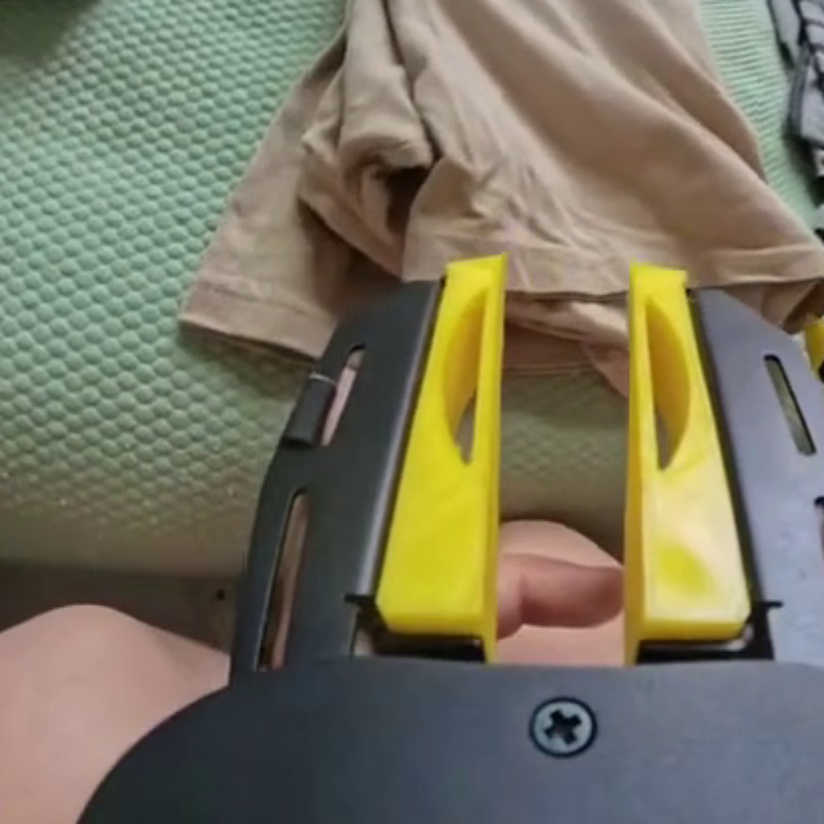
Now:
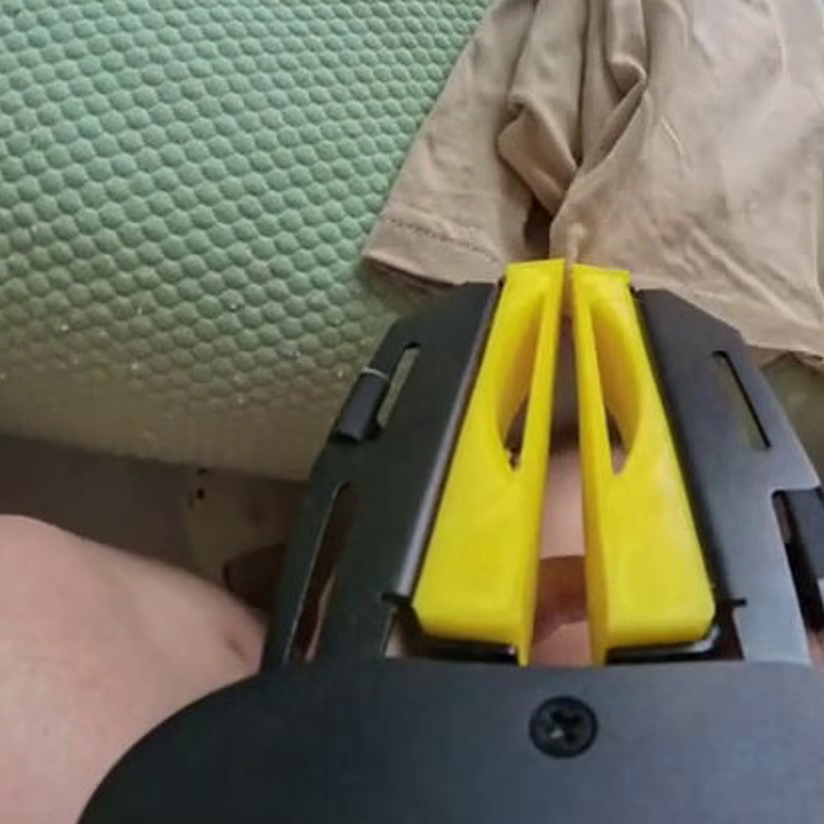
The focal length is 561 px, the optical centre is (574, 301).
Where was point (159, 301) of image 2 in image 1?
[70, 448]
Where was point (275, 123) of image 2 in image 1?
[140, 284]
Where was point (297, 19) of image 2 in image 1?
[152, 184]
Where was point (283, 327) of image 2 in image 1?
[170, 459]
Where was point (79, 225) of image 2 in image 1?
[0, 394]
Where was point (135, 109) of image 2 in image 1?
[27, 292]
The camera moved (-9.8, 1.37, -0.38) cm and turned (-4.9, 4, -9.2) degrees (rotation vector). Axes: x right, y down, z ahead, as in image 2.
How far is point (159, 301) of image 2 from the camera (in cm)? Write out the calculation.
Same point in image 1: (70, 448)
Lens distortion: too large to triangulate
Depth by eye ≈ 19.1 cm
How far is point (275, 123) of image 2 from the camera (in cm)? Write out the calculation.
Same point in image 1: (140, 284)
Lens distortion: too large to triangulate
Depth by eye ≈ 21.7 cm
